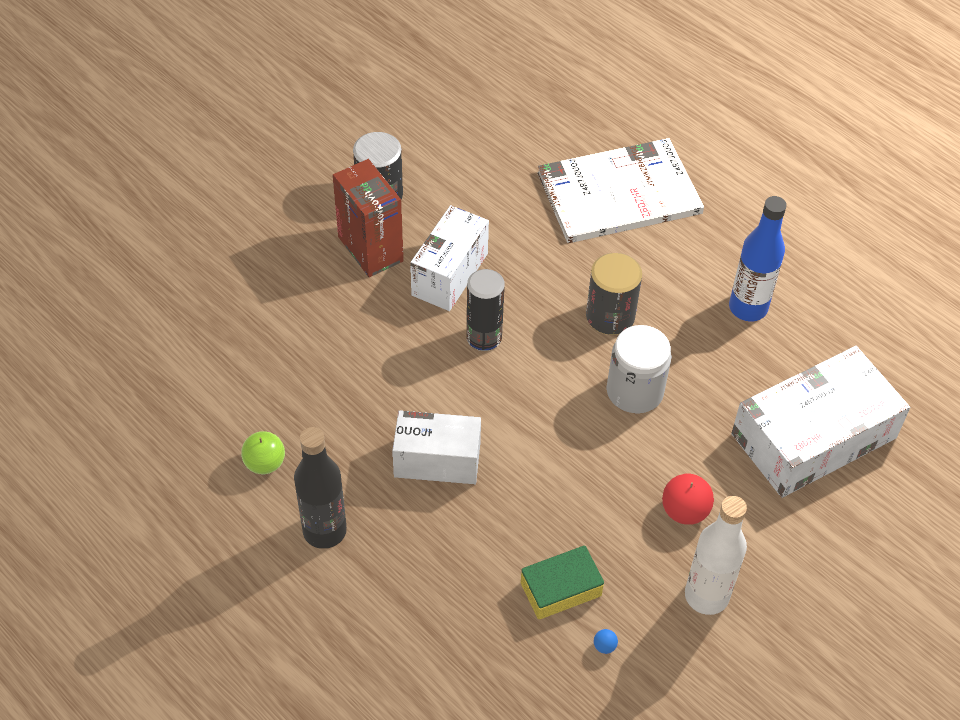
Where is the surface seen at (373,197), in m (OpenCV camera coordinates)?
(-0.156, -0.238, 2.195)

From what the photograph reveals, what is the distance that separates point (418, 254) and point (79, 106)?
27.24 inches

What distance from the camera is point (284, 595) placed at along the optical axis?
1.978 meters

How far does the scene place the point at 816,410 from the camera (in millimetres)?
2066

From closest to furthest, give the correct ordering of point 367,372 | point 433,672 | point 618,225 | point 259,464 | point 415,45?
1. point 433,672
2. point 259,464
3. point 367,372
4. point 618,225
5. point 415,45

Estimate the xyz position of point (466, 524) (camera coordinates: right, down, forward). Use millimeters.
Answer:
(-18, 224, 2044)

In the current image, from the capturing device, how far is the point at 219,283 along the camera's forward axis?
7.483 feet

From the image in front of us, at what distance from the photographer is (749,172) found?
2433mm

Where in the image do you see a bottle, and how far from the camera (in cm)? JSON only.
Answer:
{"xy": [319, 493], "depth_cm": 190.4}

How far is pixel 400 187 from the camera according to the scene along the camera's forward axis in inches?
92.67

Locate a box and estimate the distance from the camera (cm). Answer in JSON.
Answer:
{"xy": [449, 257], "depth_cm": 221.4}

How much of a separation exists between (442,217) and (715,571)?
27.83 inches

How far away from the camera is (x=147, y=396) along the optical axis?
215.8 cm

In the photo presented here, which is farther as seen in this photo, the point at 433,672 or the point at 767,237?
the point at 767,237

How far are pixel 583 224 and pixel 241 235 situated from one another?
1.750 ft

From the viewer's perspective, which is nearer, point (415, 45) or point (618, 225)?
point (618, 225)

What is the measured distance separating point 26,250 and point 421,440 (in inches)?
28.82

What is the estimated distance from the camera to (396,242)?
7.432 ft

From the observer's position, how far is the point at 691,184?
2.393 metres
